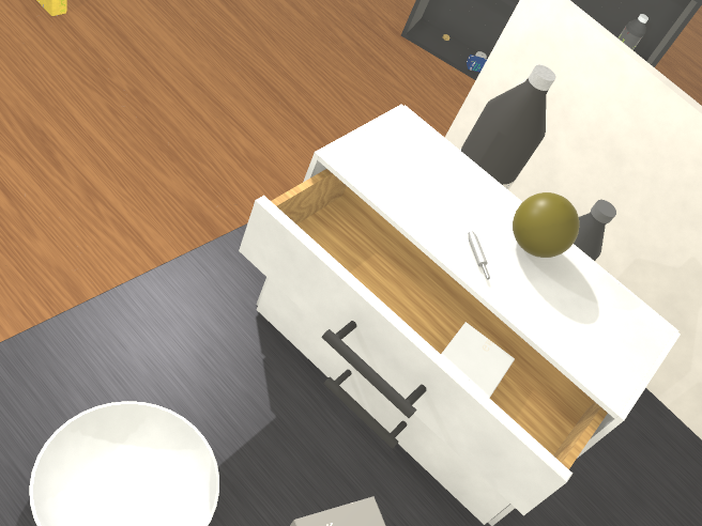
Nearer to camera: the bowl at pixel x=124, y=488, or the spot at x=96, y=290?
the bowl at pixel x=124, y=488
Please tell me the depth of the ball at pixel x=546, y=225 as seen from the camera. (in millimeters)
742 mm
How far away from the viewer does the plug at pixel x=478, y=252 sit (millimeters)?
753 mm
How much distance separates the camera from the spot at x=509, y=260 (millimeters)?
774 mm
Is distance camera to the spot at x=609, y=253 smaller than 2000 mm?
yes
